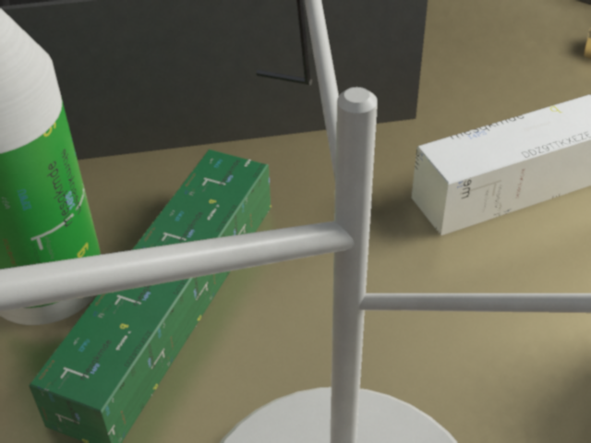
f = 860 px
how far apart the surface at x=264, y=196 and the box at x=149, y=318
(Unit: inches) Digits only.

5.1

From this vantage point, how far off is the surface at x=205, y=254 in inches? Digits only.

9.0

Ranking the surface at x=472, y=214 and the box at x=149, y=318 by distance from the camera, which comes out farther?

surface at x=472, y=214

